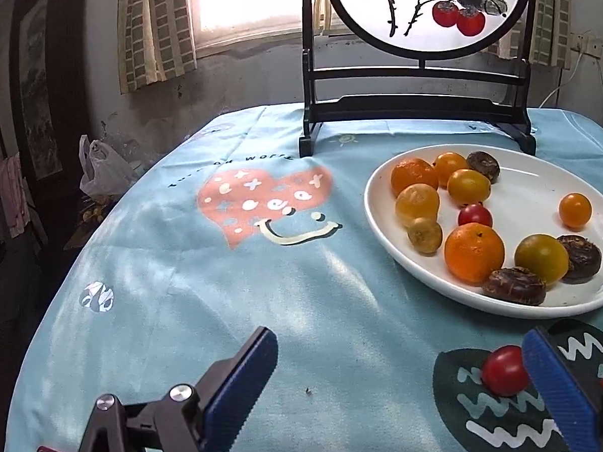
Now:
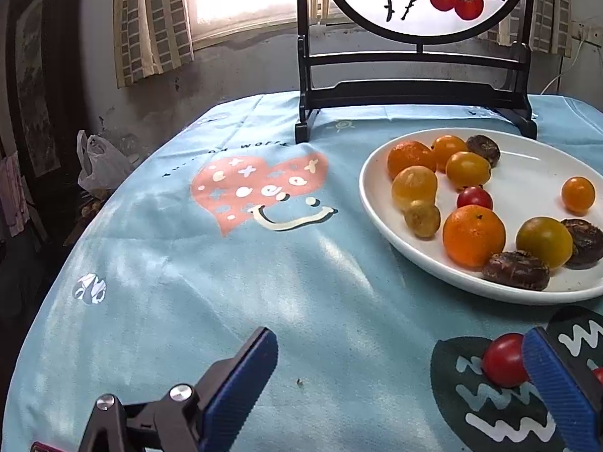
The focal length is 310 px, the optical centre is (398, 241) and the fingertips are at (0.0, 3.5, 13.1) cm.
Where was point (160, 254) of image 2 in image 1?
[168, 265]
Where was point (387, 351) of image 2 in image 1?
[391, 362]
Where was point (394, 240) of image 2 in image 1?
[397, 256]
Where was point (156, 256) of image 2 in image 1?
[164, 267]
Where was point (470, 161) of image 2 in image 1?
[471, 179]
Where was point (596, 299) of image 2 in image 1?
[591, 313]
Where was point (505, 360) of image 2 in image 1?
[504, 371]
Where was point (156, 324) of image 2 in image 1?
[165, 334]
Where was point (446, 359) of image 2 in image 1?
[447, 369]
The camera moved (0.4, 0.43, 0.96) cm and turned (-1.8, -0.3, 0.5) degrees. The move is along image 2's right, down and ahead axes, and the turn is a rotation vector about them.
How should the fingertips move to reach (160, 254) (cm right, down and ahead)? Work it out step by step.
Match in image 1: (168, 265)
Lens distortion: too large to triangulate
Depth by eye ~ 21.1 cm
Right of the camera ~ -20.7 cm
Down from the camera ~ 1.1 cm
From the fingertips = (right, down, depth) - fingertips = (-20.7, 1.1, 21.1) - (0.0, 3.5, 13.1) = (-20.7, -2.4, 8.0) cm
Is that point where the fingertips would close? no
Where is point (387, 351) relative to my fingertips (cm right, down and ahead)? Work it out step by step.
Match in image 1: (391, 362)
Lens distortion: small
With the camera's turn undone = (391, 362) rotated by (1.8, 0.3, -0.5) degrees = (394, 351)
Parallax in x = 394 - 387 = 7 px, too small to triangulate
Depth by eye ~ 16.9 cm
Right of the camera ~ -0.7 cm
Down from the camera ~ 6.3 cm
From the fingertips = (right, down, depth) - fingertips = (-0.7, 6.3, 16.9) - (0.0, 3.5, 13.1) = (-0.7, 2.8, 3.8) cm
Is that point where the fingertips would close? no
